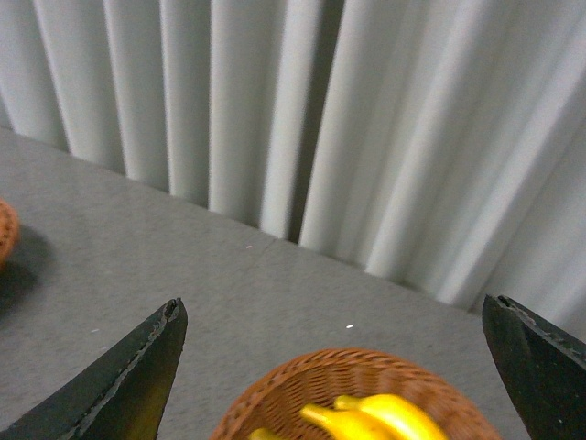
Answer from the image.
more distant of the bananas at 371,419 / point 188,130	Point 188,130
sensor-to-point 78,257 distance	496mm
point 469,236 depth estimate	492mm
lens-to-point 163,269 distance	502mm
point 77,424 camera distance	60mm
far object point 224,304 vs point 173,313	Point 224,304
